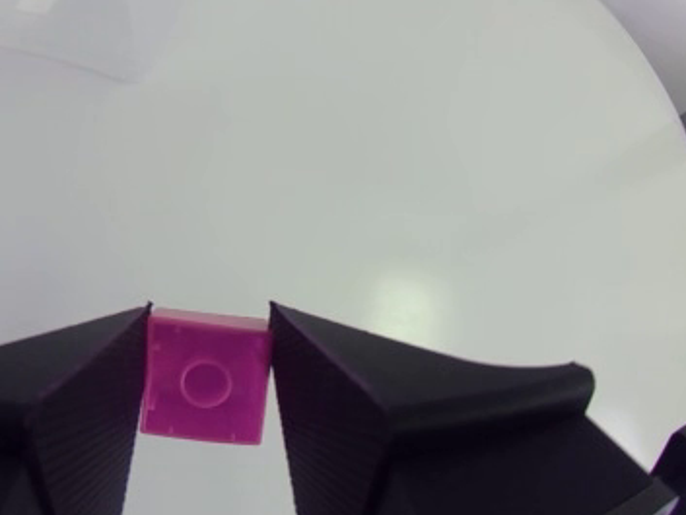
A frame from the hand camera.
I'm trying to figure out if the spot at pixel (442, 78) or the spot at pixel (241, 290) is closer to the camera. Which?
A) the spot at pixel (241, 290)
B) the spot at pixel (442, 78)
-> A)
From the spot at pixel (420, 164), how far is the spot at pixel (162, 327)?
A) 29.3 centimeters
B) 56.6 centimeters
-> A)
Estimate the distance that separates the spot at pixel (523, 354) and the spot at pixel (84, 84).
A) 14.4 centimeters
B) 29.7 centimeters
C) 42.7 centimeters
D) 20.7 centimeters
-> C)
What's the camera depth reading for the spot at pixel (84, 84)?
A) 57.9 centimeters
B) 40.4 centimeters
C) 28.2 centimeters
D) 19.7 centimeters
-> C)
